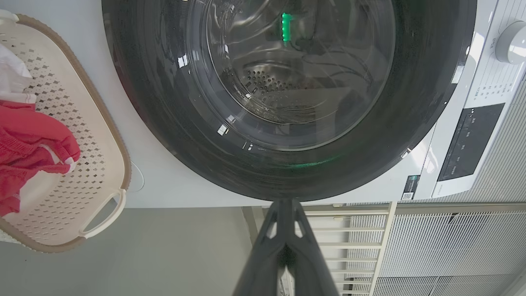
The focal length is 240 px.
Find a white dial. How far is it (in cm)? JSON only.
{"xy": [515, 41], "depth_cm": 30.2}
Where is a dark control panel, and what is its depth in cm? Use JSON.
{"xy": [469, 143], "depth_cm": 38.0}
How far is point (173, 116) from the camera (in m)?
0.38
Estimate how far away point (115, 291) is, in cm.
59.0
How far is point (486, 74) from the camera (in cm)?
32.6
